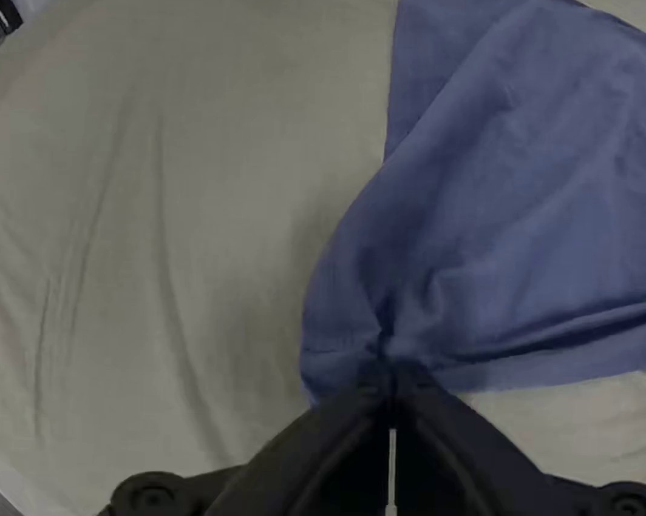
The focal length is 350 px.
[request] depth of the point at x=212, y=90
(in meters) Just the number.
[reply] 0.215
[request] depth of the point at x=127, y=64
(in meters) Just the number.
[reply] 0.242
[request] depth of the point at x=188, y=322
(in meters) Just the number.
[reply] 0.154
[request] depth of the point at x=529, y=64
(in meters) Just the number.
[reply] 0.217
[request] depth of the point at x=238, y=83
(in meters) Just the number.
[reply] 0.216
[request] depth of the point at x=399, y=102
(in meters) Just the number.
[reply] 0.200
